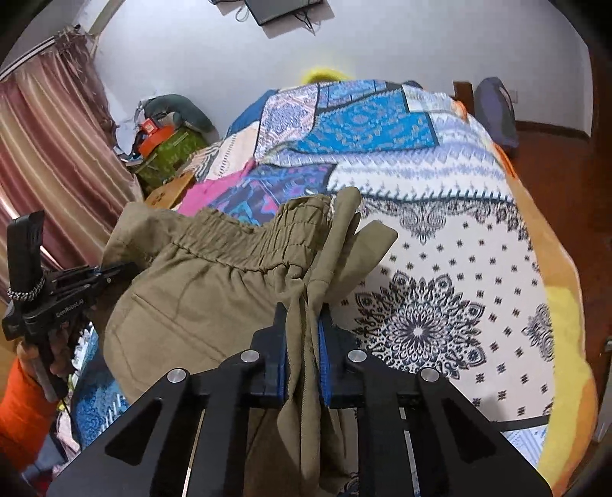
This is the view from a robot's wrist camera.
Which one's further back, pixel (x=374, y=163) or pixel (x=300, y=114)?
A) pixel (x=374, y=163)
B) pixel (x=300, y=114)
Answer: B) pixel (x=300, y=114)
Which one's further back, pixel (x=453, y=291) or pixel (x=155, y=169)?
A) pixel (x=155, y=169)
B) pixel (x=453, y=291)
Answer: A) pixel (x=155, y=169)
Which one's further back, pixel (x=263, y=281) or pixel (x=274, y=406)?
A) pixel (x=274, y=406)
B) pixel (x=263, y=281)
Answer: B) pixel (x=263, y=281)
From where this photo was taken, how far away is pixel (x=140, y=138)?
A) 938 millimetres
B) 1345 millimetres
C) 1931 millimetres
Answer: B) 1345 millimetres
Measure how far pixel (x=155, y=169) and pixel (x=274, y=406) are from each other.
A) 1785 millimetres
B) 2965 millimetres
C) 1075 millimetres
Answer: A) 1785 millimetres
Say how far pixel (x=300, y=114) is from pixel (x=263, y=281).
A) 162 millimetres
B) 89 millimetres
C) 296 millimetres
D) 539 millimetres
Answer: D) 539 millimetres
